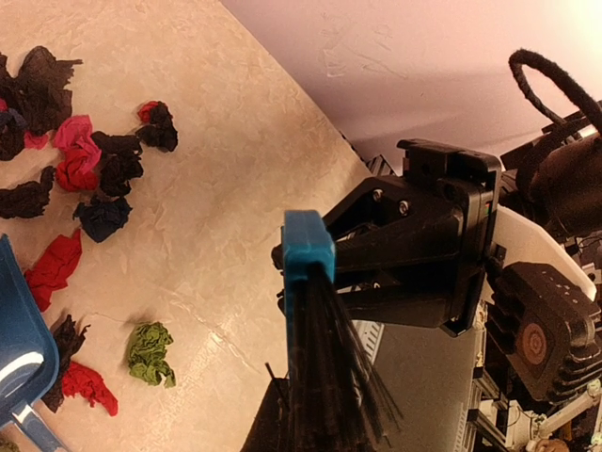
Pixel (122,337) and pixel (23,282): which of them is farther from the lens?
=> Pixel (122,337) is farther.
From this vantage point, how far off is pixel (81,358)?
=> Close to 21.3 centimeters.
How far apart are pixel (171,431) and pixel (57,379) in real space, point to point?
=> Straight line: 11.3 centimeters.
For this image, determine the depth of pixel (25,306).
=> Approximately 18.4 centimeters.
If I'm looking through this camera, how far away is pixel (30,229)?
=> About 21.4 centimeters.
Give the depth of pixel (57,379) relative to the camera.
=> The camera is 17.8 centimeters from pixel (57,379).
Work out how far pixel (171,431) is from the camera's viewpoint.
=> Roughly 24.0 centimeters from the viewpoint.
